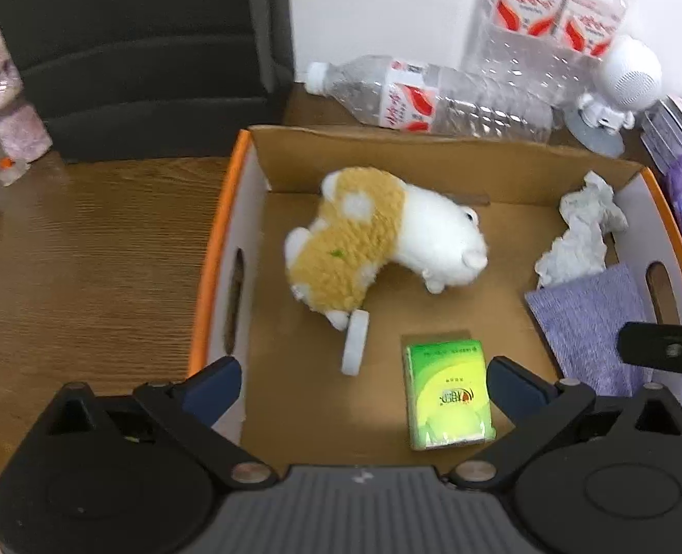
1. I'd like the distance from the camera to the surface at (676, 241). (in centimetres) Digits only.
21.4
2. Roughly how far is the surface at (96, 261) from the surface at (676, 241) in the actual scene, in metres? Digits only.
0.478
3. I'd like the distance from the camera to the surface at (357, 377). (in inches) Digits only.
9.7
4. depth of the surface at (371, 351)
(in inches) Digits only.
10.0
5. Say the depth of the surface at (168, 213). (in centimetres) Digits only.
30.6
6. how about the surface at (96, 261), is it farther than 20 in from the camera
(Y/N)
N
